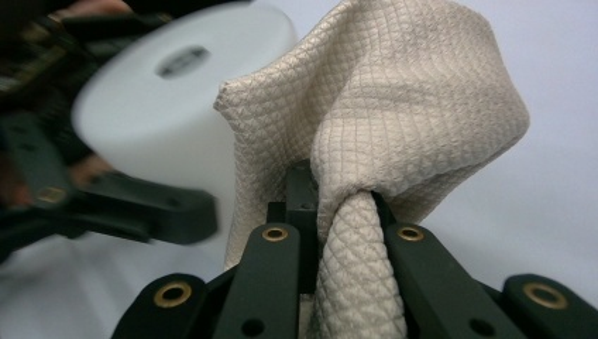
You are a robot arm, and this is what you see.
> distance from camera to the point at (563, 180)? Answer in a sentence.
I'd say 6.5 in.
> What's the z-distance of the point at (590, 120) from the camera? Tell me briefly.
Estimated at 7.3 in.
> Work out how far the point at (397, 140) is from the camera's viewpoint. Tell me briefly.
3.3 in.
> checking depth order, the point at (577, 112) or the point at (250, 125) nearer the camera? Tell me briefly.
Closer: the point at (250, 125)
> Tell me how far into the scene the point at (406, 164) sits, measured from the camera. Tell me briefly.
Depth: 3.2 in.
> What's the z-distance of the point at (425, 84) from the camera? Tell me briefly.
3.5 in from the camera.
